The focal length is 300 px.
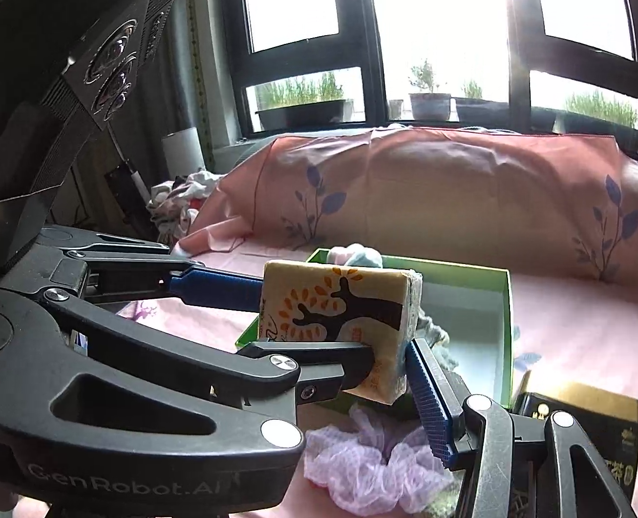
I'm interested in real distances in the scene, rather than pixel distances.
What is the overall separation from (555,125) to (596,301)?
0.928 metres

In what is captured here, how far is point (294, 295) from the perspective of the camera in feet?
0.420

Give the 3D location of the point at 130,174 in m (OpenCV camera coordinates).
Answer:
(-0.851, -0.383, 1.126)

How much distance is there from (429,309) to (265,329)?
1.016 ft

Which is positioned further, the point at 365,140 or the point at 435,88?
the point at 435,88

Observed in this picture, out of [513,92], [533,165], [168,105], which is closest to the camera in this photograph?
[533,165]

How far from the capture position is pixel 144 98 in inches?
46.05

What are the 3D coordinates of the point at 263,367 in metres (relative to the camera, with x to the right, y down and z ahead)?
(-0.013, 0.025, 0.066)

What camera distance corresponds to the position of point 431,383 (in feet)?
0.271

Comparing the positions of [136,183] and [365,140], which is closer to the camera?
[365,140]

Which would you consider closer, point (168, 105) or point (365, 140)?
point (365, 140)

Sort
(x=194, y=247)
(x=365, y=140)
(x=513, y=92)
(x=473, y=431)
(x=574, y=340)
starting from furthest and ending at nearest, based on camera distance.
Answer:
(x=513, y=92) → (x=194, y=247) → (x=365, y=140) → (x=574, y=340) → (x=473, y=431)

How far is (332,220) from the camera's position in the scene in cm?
60.7

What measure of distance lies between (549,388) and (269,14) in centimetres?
153.0

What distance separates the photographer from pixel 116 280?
0.099m

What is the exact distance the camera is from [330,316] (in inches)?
4.59

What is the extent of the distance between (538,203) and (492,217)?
90 millimetres

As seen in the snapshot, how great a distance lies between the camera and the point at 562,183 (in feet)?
1.252

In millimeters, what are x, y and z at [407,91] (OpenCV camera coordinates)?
(346, -686, 1050)

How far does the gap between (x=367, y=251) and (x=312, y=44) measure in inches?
43.82

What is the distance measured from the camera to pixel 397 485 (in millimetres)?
144

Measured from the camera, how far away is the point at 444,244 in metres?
0.507
